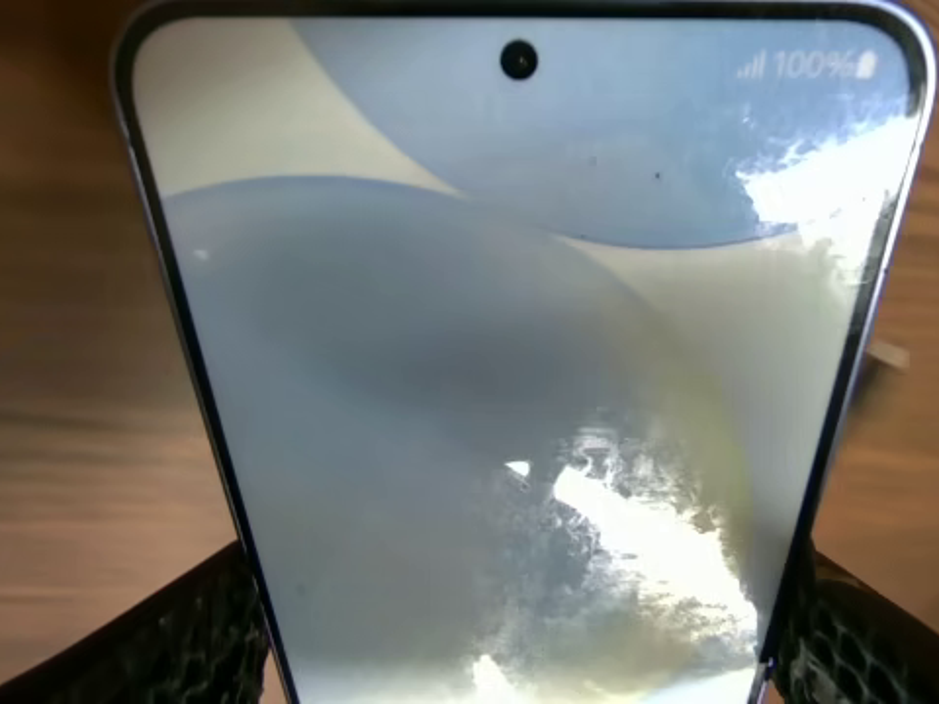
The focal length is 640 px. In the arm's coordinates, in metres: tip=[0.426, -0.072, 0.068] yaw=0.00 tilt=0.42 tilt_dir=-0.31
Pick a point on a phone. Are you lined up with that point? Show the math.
Phone: at (523, 214)
Spot straight below the gripper: (529, 578)
Gap right in the picture ≈ -0.001 m
Gap up in the picture ≈ 0.057 m
Picture right, in the arm's axes = (cos(yaw), sin(yaw)) = (cos(0.00), sin(0.00)) = (1.000, 0.000)
Picture up, in the arm's axes = (-sin(yaw), cos(yaw)) = (0.000, 1.000)
Move = gap right × picture right + gap up × picture up = -0.001 × (1.000, 0.000) + 0.057 × (0.000, 1.000) = (-0.001, 0.057) m
Goal = tip + move = (0.426, -0.072) + (-0.001, 0.057) = (0.425, -0.015) m
Length of the move = √((-0.001)² + 0.057²) = 0.057 m
Lined up (within 0.02 m)? 0.057 ≥ 0.02, so no
